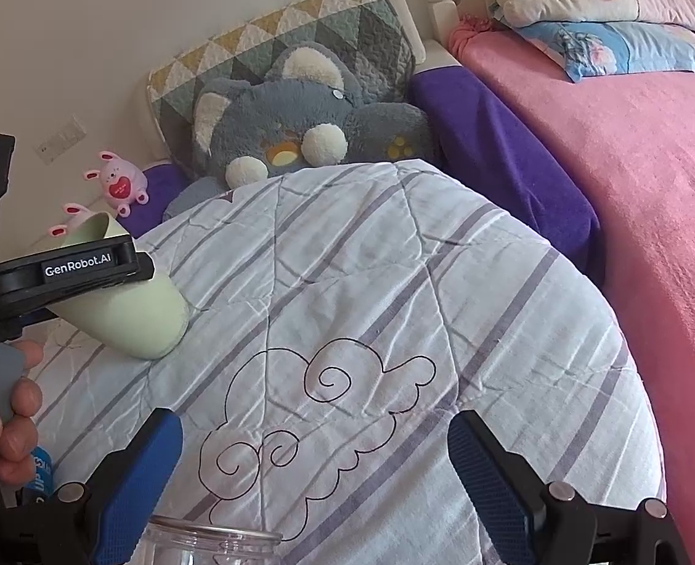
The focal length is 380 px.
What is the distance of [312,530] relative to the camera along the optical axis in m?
0.158

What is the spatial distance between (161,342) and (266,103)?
0.654 meters

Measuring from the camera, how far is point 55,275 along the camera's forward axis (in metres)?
0.141

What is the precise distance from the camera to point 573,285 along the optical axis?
0.661ft

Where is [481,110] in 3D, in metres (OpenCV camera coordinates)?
(0.240, -0.305, 0.593)

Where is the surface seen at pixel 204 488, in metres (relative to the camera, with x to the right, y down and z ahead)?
(-0.083, 0.120, 0.188)

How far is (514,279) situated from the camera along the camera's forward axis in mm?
214

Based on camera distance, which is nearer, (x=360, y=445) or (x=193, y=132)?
(x=360, y=445)

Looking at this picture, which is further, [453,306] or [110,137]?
[110,137]

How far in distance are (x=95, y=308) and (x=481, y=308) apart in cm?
23.9

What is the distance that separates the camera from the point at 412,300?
0.745 feet

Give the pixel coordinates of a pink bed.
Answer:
(689, 229)

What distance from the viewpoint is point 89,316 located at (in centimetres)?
20.6

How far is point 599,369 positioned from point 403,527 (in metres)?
0.128

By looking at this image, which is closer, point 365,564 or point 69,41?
point 365,564

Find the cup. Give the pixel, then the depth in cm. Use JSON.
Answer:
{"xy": [122, 310], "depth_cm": 22.0}

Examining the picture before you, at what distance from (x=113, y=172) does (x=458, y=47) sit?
3.017 ft

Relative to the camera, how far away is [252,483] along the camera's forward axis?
0.183m

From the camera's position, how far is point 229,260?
0.308 metres
